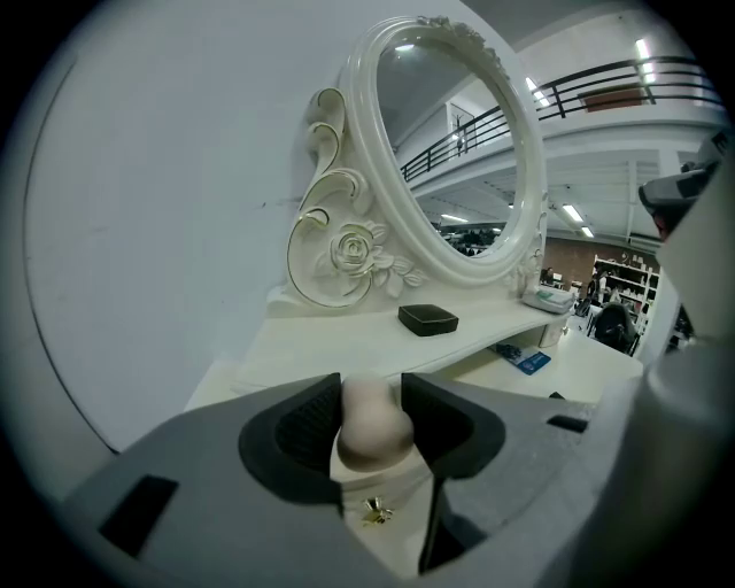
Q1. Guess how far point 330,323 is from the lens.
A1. 23.0 cm

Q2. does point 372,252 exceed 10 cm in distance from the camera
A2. yes

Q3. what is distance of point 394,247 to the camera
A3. 25.2 cm

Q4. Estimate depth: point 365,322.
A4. 24.0 cm

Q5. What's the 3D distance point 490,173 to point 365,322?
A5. 349.2 cm

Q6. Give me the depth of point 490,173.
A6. 223.5 cm

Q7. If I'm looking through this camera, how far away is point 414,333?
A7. 21.3 cm

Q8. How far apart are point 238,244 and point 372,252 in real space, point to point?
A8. 19.6 cm

